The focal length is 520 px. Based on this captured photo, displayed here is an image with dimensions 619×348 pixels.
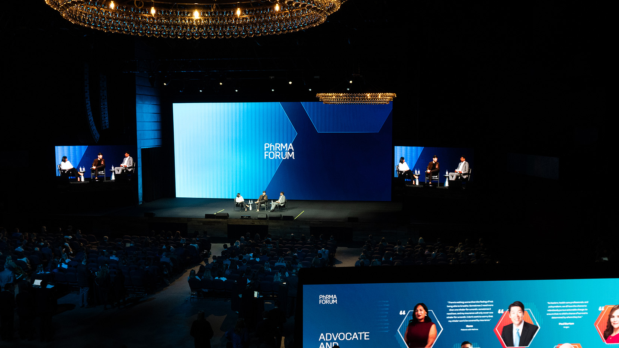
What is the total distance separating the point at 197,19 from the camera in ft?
18.4

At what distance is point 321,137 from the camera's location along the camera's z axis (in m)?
26.9

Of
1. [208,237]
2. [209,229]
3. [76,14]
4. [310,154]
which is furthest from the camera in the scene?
[310,154]

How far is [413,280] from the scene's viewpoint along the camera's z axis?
7.72m

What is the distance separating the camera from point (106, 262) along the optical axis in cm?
1320

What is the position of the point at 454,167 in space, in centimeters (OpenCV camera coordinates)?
(559, -24, 2055)

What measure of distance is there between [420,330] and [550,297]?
1.99m

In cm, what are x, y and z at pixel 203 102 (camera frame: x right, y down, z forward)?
(-562, -376, 2760)

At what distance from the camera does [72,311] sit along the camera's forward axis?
1224cm

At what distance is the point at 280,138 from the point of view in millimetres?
27147

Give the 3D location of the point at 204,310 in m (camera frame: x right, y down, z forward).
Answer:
(-2.51, 3.25, 12.31)

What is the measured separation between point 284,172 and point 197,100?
6.01 meters

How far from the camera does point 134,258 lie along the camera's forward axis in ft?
45.2

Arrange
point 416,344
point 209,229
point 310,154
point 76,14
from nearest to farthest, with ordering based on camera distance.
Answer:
point 76,14 < point 416,344 < point 209,229 < point 310,154

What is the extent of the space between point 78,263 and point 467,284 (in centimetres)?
997

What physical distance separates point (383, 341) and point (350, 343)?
50 centimetres

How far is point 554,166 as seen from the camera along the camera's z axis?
14.3 meters

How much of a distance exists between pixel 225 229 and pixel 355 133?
28.9 ft

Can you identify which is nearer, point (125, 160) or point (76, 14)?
point (76, 14)

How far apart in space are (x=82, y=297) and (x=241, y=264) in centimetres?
401

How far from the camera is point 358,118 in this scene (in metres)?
26.7

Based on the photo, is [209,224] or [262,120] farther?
[262,120]
